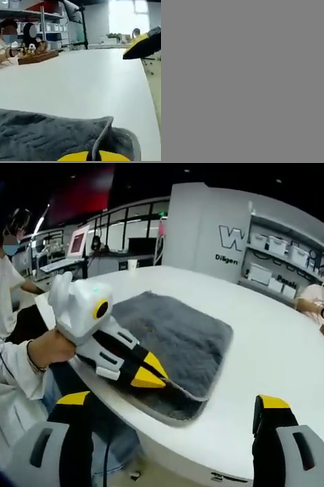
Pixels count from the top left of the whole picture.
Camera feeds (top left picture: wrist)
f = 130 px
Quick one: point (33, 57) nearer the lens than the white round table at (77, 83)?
No
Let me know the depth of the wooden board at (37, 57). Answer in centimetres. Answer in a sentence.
The wooden board at (37, 57) has a depth from the camera of 101.6 cm.
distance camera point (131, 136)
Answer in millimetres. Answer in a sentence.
Point (131, 136) lies at roughly 151 mm from the camera.
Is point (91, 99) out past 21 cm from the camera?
Yes
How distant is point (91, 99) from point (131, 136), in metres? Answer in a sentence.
Point (91, 99) lies at a distance from point (131, 136) of about 0.140 m.
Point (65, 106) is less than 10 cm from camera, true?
No
